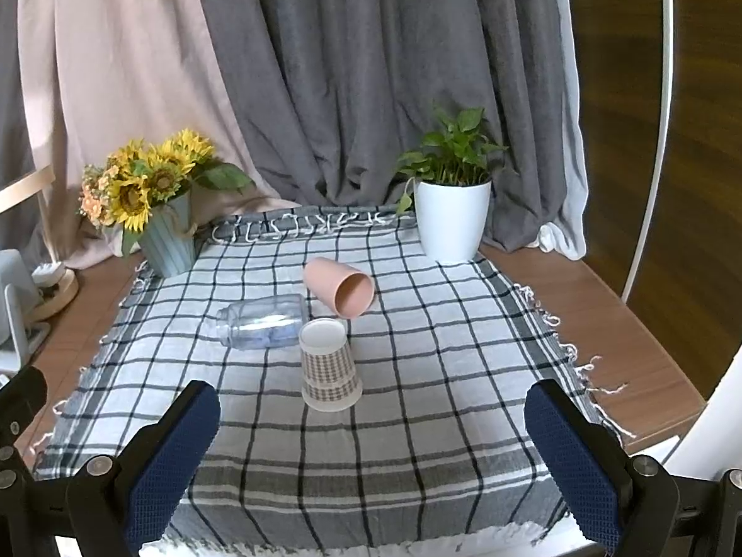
In a re-render with exponential distance fog, which would show weaker contrast, the white potted plant at [448, 172] or the patterned paper cup at [332, 385]?
The white potted plant.
If rows were numbered upward starting from the bottom edge, which of the pink cup at [329, 283] or the patterned paper cup at [332, 385] would be in a lower-numbered row?
The patterned paper cup.
